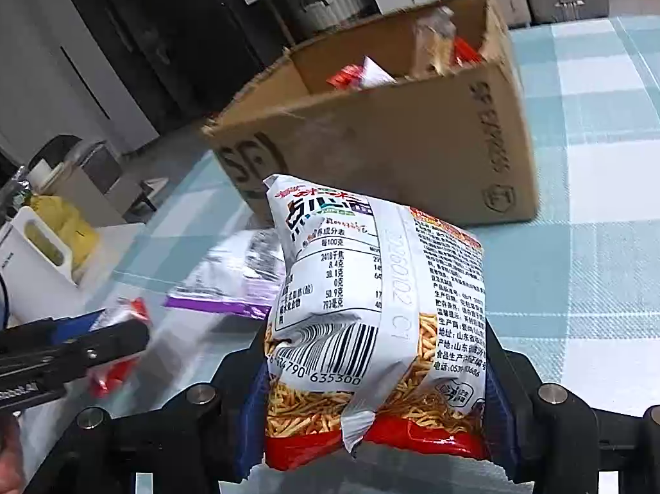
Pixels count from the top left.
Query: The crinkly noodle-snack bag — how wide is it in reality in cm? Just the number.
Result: 5.4
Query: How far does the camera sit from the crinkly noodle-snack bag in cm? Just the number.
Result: 8.2
